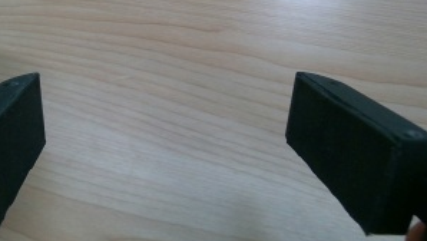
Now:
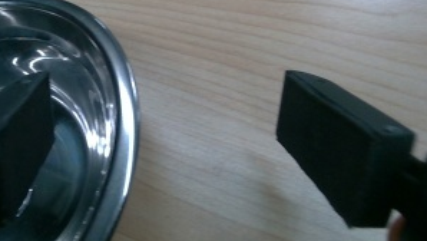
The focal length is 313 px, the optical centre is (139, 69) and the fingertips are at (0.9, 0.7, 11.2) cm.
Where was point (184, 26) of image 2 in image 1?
[60, 47]
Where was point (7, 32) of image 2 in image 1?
out of view
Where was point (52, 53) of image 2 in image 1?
out of view
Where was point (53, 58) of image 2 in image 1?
out of view
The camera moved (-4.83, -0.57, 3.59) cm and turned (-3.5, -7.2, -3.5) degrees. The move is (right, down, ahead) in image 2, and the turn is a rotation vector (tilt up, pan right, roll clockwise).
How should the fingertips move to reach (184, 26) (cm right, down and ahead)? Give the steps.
In image 1: (60, 47)
Lens distortion: small
With the camera's turn undone = (60, 47) rotated by (3.5, 7.2, 3.5) degrees = (102, 25)
Disparity in x = 102 - 184 = -82 px
Pixels from centre = 102 - 139 = -37 px
Depth = (focal length * move right - pixels from centre * move ahead) / disparity = (313 * (-4.83) - (-37) * 3.59) / (-82) = (-1511.79 - (-132.83)) / (-82) = -1378.96 / (-82) = 16.8 cm
Right of the camera = (x - centre x) * depth / focal length = (184 - 139) * 16.8 / 313 = 2.4 cm
Down from the camera = (y - centre y) * depth / focal length = (26 - 69) * 16.8 / 313 = -2.3 cm
Offset = (right, down, depth) - fingertips = (2.4, -2.3, 16.8) - (0.9, 0.7, 11.2) = (1.5, -3.0, 5.6) cm
If I closed now, would that point be between the fingertips? no
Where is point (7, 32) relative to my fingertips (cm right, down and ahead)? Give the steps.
In image 1: out of view, so can't triangulate
Estimated depth ≈ 14.1 cm
Right of the camera = (x - centre x) * depth / focal length = (7 - 139) * 14.1 / 313 = -5.9 cm
Down from the camera = (y - centre y) * depth / focal length = (32 - 69) * 14.1 / 313 = -1.7 cm
Offset = (right, down, depth) - fingertips = (-5.9, -1.7, 14.1) - (0.9, 0.7, 11.2) = (-6.8, -2.4, 2.9) cm
If I closed now, would that point be between the fingertips? no
